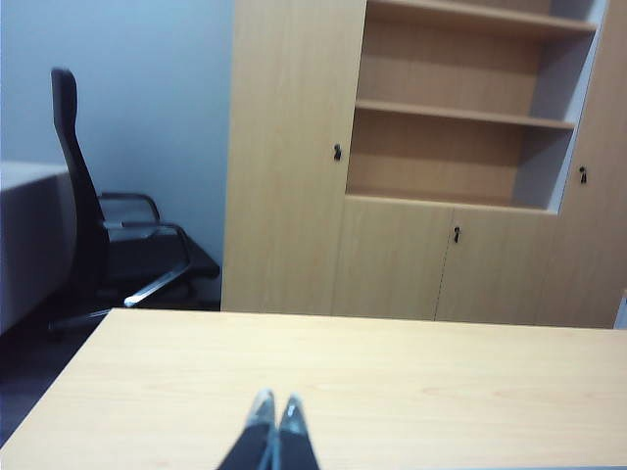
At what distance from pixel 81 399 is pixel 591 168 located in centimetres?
222.7

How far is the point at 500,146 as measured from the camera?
2.446 m

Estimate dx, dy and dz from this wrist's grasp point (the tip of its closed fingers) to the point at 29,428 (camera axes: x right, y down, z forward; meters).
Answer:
(-0.295, 0.162, 0.367)

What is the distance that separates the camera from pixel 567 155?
2073mm

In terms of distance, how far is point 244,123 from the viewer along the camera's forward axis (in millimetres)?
1827

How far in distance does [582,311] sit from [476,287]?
595 millimetres

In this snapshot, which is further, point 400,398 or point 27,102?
point 27,102

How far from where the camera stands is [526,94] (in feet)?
7.831

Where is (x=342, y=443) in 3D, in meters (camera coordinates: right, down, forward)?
(0.022, 0.226, 0.487)

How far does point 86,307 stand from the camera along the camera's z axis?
1924mm

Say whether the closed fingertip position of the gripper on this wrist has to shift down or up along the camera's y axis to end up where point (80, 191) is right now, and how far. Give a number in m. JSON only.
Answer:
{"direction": "up", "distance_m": 0.208}

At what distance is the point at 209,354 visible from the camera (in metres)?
0.635

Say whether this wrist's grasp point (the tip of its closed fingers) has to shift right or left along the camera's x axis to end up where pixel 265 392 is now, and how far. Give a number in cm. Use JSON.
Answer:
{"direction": "left", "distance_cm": 6.1}

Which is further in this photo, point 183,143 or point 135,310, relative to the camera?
point 183,143

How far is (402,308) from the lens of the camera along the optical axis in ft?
7.019

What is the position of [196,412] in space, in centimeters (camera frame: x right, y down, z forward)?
(-14.4, 20.3, 51.3)

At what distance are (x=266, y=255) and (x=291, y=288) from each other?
197mm

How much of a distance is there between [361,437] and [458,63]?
2.219 m

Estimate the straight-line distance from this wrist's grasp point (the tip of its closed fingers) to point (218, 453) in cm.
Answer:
41.6

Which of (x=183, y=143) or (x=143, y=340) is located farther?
(x=183, y=143)

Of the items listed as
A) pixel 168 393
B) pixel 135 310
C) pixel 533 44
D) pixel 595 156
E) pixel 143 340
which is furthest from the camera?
pixel 533 44

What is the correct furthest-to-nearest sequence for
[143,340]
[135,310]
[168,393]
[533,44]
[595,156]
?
1. [533,44]
2. [595,156]
3. [135,310]
4. [143,340]
5. [168,393]

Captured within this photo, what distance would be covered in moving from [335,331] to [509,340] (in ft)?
1.012

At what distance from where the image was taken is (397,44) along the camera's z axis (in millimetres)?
2234

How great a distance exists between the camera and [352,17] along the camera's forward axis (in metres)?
1.771

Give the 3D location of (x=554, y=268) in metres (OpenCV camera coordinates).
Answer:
(1.136, 0.159, 2.179)

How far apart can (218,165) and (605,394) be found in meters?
2.021
